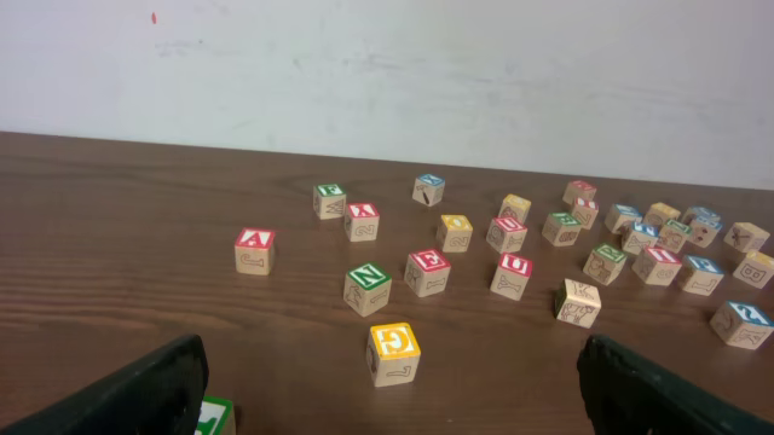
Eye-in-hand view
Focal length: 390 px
(1) If this photo were rotated 180 degrees, which would then sit nearer the top edge, the yellow-faced cube located at 393,352 or the red-lettered cube located at 254,247?
Solution: the yellow-faced cube
(2) Sliding the yellow-faced cube located at 393,352 straight sideways in the image until it meets the red-lettered cube located at 254,247, which direction would it travel: left or right?
Solution: left
(3) Moving rightward in the image from the yellow-faced cube located at 393,352, is the gripper heading toward or away from the red-lettered cube located at 254,247?
Solution: away from
(4) Measuring in pixels up from the bottom edge of the photo, is the yellow-faced cube located at 393,352 at a lesser height than the green-faced cube located at 367,282?
Solution: yes
